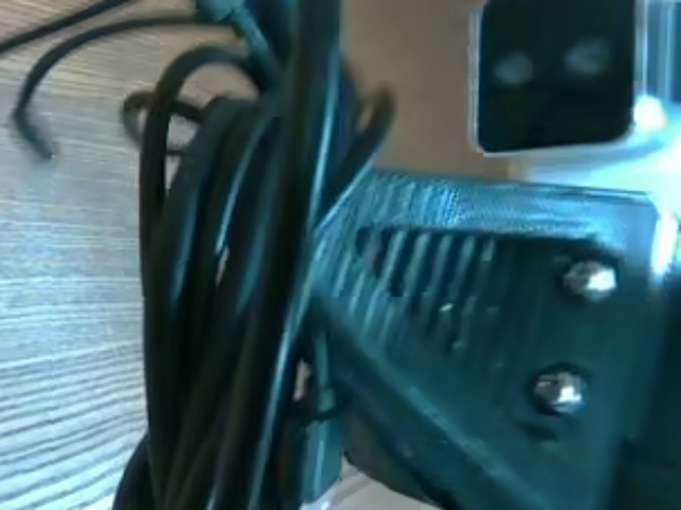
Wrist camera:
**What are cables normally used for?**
They are normally used to carry power or signals between devices.

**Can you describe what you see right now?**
I see a blurry close-up of a bundle of black cables beside a dark ribbed part with two shiny screws, with a pale wood-grain surface on the left.

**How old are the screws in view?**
I can't tell from the photo.

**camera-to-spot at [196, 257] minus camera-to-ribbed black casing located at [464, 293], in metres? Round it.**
about -0.03m

